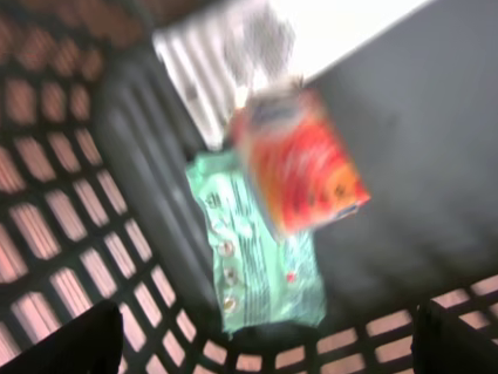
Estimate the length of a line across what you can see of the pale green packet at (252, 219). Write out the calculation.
Real span ≈ 10.7 cm
Edge pixels: (239, 164), (277, 322)
Span in pixels = √((277 - 239)² + (322 - 164)²) = 163 px
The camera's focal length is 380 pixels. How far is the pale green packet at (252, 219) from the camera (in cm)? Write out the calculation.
Depth = focal length · real span / span in pixels = 380 · 10.7 / 163 = 24.9 cm
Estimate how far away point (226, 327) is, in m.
0.252
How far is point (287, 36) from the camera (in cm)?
21.3
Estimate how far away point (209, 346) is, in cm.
26.2
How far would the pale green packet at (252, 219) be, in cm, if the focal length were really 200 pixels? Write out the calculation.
Depth = focal length · real span / span in pixels = 200 · 10.7 / 163 = 13.1 cm
